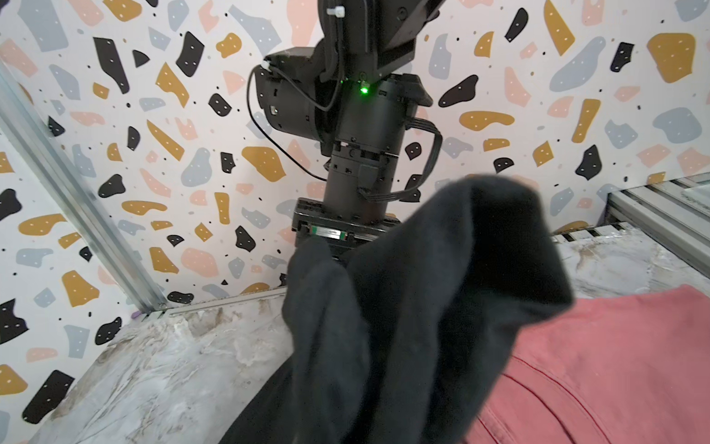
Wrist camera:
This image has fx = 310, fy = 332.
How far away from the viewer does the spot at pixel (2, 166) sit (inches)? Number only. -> 15.0
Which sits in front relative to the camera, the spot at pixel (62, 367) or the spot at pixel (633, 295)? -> spot at pixel (633, 295)
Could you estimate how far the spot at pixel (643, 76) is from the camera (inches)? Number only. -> 13.7
